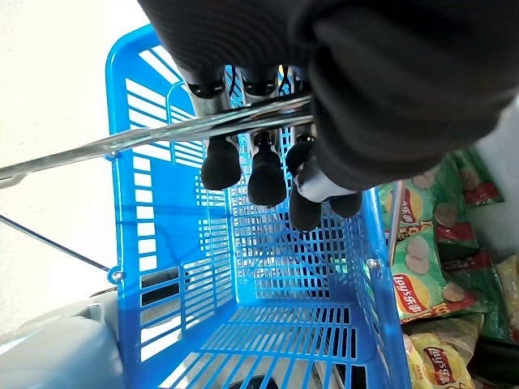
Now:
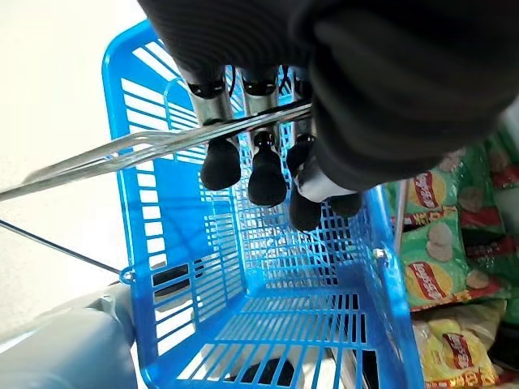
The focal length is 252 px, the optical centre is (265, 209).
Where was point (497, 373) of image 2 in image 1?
[477, 388]
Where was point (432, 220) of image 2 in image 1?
[411, 234]
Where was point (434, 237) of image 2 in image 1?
[412, 250]
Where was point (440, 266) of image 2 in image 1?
[418, 279]
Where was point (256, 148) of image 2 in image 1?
on the gripper
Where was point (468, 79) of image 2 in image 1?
on the gripper
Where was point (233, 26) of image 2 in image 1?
on the gripper
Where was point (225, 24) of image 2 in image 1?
on the gripper
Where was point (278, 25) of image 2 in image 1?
on the gripper
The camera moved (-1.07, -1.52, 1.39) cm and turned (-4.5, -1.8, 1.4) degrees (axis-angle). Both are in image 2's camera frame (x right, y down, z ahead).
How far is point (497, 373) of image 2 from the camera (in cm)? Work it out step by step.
Same point in image 1: (477, 388)
Lens distortion: small
Without the rotation = (477, 388) rotated by (4.5, 1.8, -1.4) degrees = (484, 359)
Disparity in y = 359 − 373 = -14 px
Pixels from centre = 359 − 209 = 150 px
Depth = (focal length × move down − pixels from centre × move ahead) / disparity = (252 × (-1.52) − 150 × 1.39) / (-14) = (-383.04 − 208.5) / (-14) = -591.54 / (-14) = 42.3 cm
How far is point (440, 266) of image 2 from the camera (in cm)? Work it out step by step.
Same point in image 1: (418, 279)
Lens distortion: small
Without the rotation = (418, 279) rotated by (4.5, 1.8, -1.4) degrees = (428, 255)
Disparity in x = 428 − 440 = -12 px
Pixels from centre = 428 − 265 = 163 px
Depth = (focal length × move right − pixels from centre × move ahead) / disparity = (252 × (-1.07) − 163 × 1.39) / (-12) = (-269.64 − 226.57) / (-12) = -496.21 / (-12) = 41.4 cm
